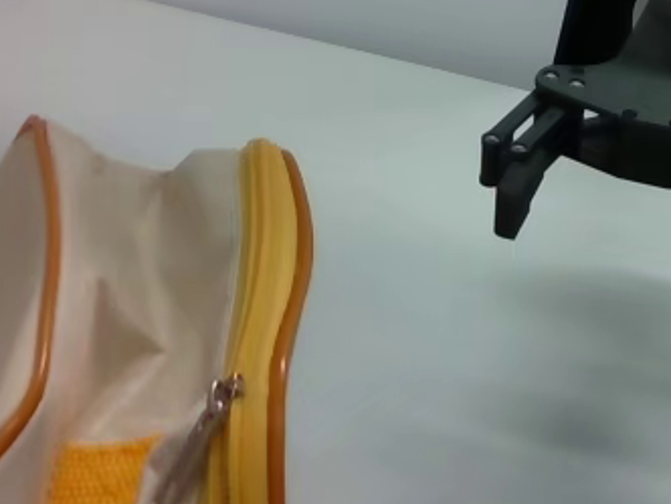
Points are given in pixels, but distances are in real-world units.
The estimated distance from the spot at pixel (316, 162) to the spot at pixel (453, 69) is 28 cm.
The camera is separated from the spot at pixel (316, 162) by 71 cm.
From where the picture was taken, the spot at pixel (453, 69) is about 95 cm away.
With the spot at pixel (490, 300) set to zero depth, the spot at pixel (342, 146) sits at 16 cm.
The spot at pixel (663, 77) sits 41 cm from the camera.
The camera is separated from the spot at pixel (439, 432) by 48 cm.
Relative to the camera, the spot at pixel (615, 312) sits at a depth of 59 cm.
